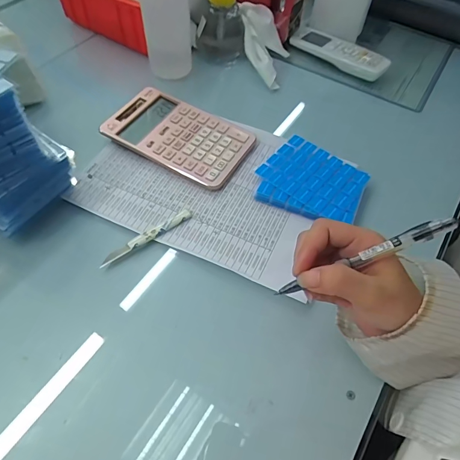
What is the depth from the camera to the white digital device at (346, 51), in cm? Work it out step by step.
Opposite edges: (294, 34), (385, 72)
Real span parallel to the image plane ≈ 15.8 cm
Span in pixels = sqrt((385 - 294)^2 + (72 - 34)^2) = 99 px
Focal length ≈ 370 px
Distance from the camera = focal length * real span / span in pixels = 370 * 15.8 / 99 = 59.1 cm
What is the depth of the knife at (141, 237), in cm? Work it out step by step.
Opposite edges: (101, 263), (191, 211)
Real span parallel to the image plane ≈ 11.1 cm
Span in pixels = sqrt((191 - 101)^2 + (263 - 211)^2) = 104 px
Distance from the camera = focal length * real span / span in pixels = 370 * 11.1 / 104 = 39.5 cm
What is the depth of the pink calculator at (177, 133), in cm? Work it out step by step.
Opposite edges: (122, 107), (238, 165)
Real span parallel to the image plane ≈ 16.7 cm
Span in pixels = sqrt((238 - 122)^2 + (165 - 107)^2) = 130 px
Distance from the camera = focal length * real span / span in pixels = 370 * 16.7 / 130 = 47.5 cm
